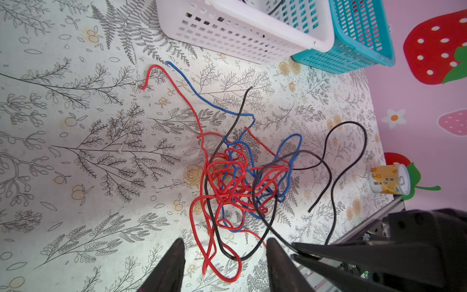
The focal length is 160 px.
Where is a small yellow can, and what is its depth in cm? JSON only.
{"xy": [389, 179], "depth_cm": 41.8}
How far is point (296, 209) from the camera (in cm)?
30.5
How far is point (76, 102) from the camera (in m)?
0.17
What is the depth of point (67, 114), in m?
0.17
